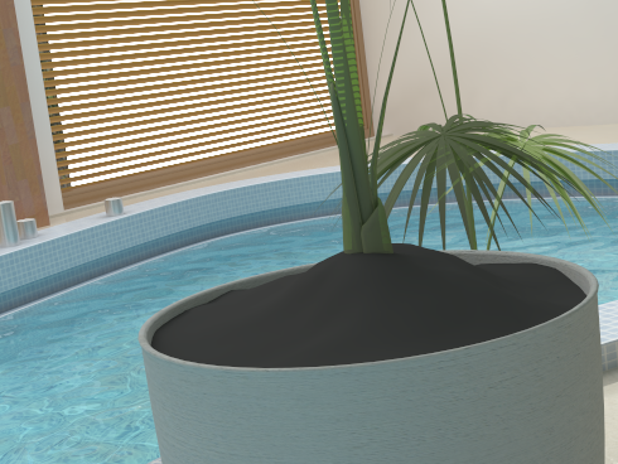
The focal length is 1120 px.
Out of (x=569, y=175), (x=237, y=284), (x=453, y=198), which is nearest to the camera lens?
(x=237, y=284)

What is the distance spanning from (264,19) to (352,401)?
381 inches

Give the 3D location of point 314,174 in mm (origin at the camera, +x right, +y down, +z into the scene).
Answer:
(45, -425, 8278)

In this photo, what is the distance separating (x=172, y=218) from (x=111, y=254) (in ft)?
1.78

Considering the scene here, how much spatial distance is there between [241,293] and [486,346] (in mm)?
593

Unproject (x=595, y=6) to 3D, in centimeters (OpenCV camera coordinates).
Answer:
(259, -203, 993)

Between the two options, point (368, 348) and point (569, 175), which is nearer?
point (368, 348)

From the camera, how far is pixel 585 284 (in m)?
1.61

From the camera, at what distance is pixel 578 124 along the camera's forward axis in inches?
404

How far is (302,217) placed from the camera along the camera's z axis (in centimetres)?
841

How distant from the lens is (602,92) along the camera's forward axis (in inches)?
396

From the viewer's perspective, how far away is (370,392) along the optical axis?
131cm

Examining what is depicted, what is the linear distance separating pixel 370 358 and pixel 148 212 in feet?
20.2

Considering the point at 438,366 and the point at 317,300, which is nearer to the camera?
the point at 438,366

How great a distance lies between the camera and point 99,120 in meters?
9.16

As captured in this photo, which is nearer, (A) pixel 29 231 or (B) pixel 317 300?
(B) pixel 317 300

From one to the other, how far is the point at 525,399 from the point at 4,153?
665 cm

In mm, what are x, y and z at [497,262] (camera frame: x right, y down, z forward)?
(314, 51, 1845)

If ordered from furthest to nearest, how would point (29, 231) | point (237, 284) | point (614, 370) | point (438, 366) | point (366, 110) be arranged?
point (366, 110)
point (29, 231)
point (614, 370)
point (237, 284)
point (438, 366)

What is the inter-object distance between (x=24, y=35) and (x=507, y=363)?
7227 millimetres

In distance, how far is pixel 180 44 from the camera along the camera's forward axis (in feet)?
32.6

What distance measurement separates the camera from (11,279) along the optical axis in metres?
6.33

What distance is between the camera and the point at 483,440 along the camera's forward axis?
4.40 ft
